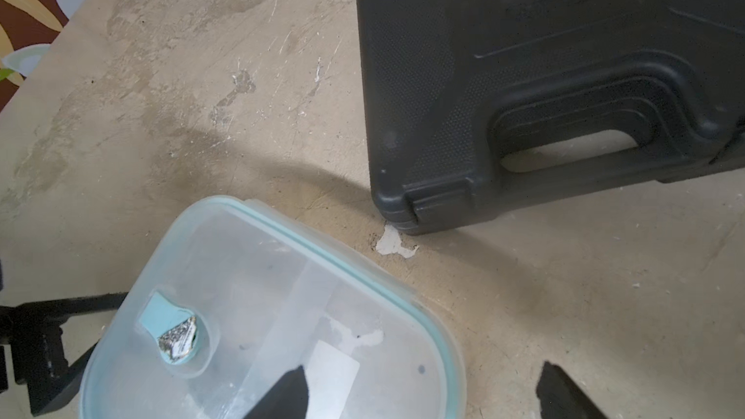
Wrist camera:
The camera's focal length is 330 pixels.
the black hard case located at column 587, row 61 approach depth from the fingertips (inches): 5
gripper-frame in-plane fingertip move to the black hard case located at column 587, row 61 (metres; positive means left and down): -0.09, -0.07
